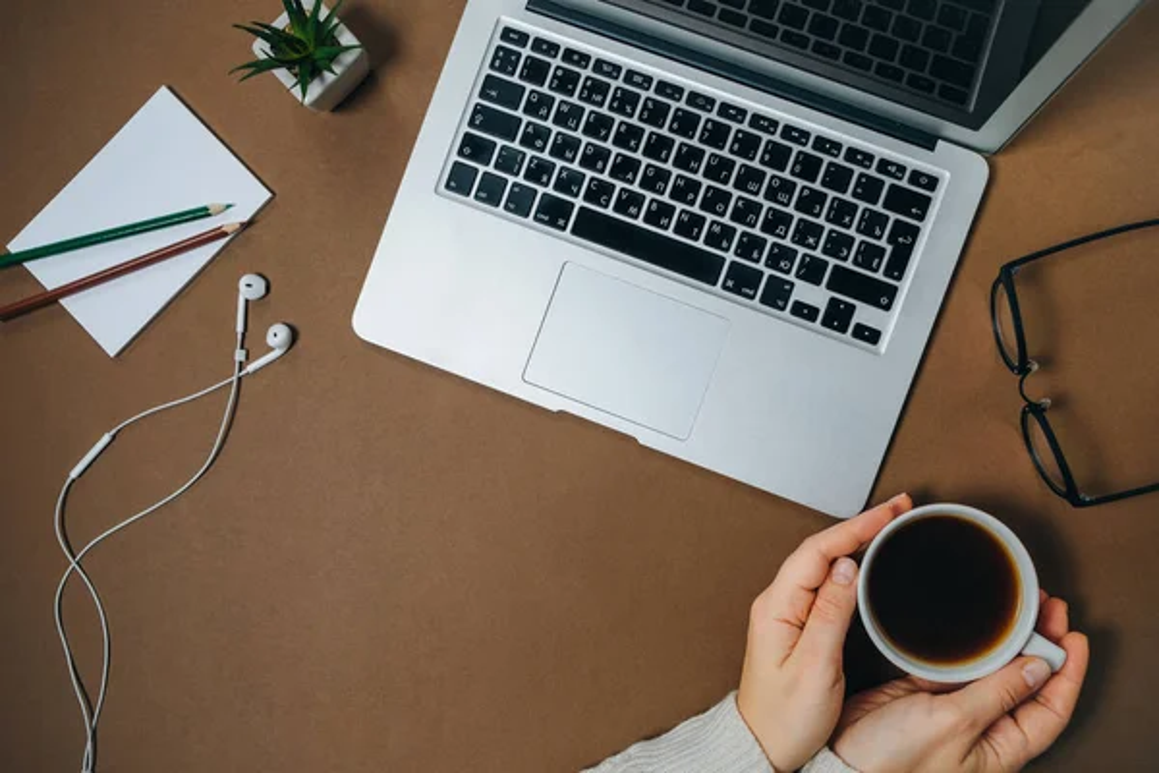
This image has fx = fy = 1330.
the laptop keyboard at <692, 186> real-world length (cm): 27.2
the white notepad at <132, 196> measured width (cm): 9.5
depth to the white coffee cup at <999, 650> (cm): 70.9
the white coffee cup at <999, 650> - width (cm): 9.0
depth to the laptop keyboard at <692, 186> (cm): 77.0
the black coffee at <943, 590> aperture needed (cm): 8.1
